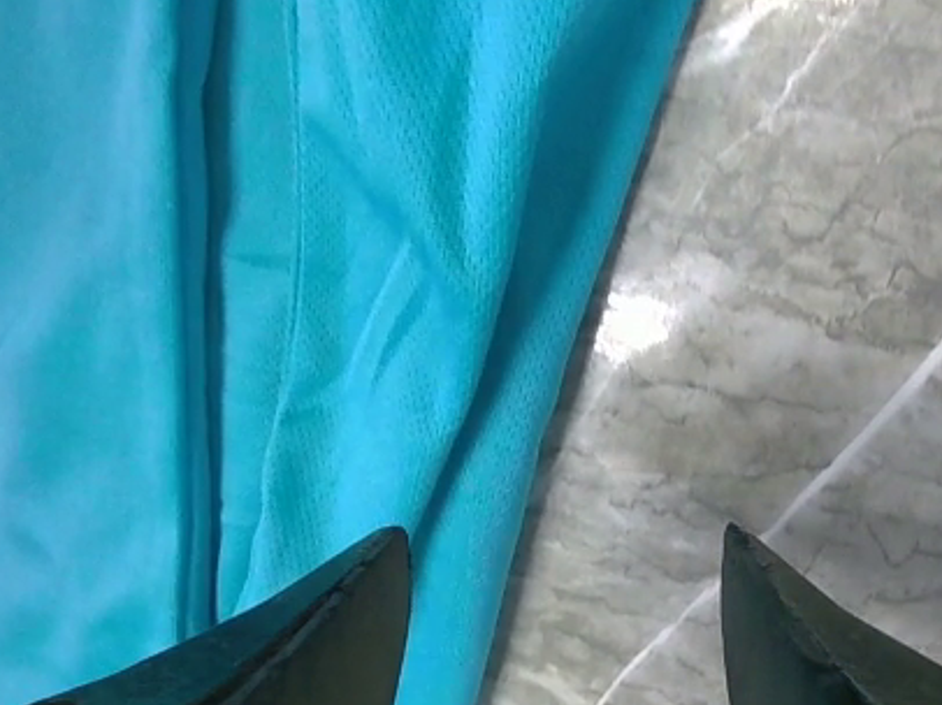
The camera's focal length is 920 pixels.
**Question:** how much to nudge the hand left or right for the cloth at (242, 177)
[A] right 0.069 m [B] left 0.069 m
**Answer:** B

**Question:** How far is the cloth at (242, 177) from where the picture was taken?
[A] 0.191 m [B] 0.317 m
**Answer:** A

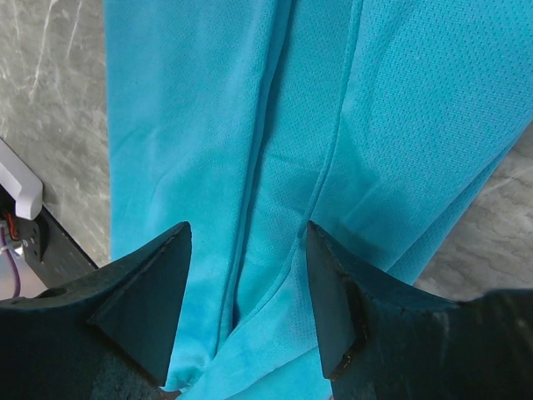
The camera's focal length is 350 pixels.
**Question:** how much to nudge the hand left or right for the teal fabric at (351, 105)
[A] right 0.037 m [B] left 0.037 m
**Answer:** A

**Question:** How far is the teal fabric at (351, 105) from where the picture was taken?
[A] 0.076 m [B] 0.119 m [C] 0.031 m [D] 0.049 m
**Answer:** B

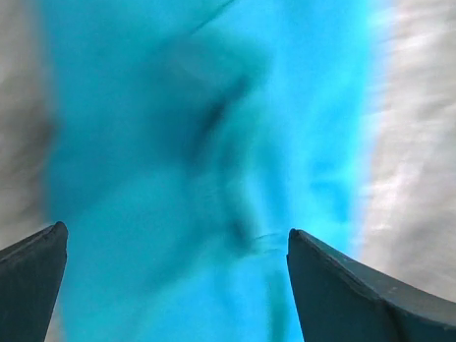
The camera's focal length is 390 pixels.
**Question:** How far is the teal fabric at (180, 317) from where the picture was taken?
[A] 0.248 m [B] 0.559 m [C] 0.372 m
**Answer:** A

